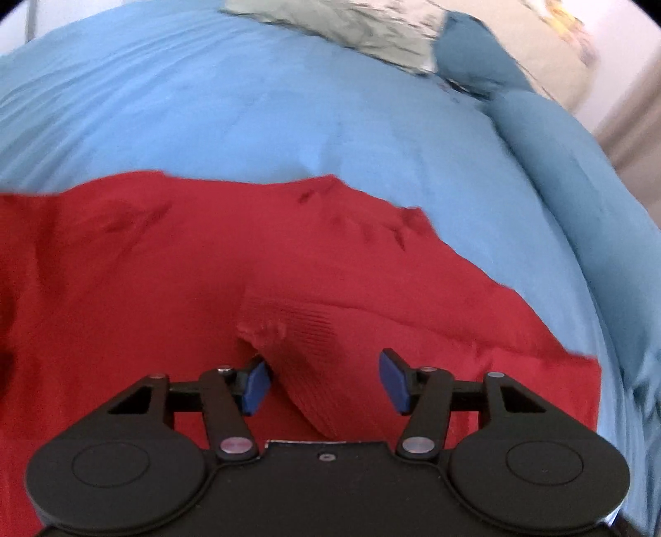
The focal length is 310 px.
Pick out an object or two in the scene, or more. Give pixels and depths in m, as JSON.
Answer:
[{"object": "pillows", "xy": [351, 29], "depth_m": 0.655}]

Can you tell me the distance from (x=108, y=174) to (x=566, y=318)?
544mm

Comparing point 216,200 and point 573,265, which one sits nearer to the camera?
point 216,200

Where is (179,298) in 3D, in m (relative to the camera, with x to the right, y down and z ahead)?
(-0.090, 0.006, 0.165)

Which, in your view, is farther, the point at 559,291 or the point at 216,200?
the point at 559,291

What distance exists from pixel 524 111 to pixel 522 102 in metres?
0.048

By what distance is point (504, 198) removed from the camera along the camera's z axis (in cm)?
45.2

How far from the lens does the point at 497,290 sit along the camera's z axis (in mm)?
274

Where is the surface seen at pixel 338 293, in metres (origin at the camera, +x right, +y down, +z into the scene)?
(0.005, 0.003, 0.204)

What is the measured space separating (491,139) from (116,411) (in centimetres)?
85.0

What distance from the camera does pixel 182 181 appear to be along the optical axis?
8.32 inches

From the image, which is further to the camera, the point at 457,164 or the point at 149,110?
the point at 457,164

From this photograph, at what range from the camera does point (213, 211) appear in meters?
0.207

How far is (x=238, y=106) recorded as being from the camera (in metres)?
0.304

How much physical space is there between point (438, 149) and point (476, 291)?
0.977 ft

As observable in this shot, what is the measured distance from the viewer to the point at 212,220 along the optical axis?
20.2 cm

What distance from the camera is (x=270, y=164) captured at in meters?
0.265

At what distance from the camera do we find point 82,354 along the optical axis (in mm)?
122
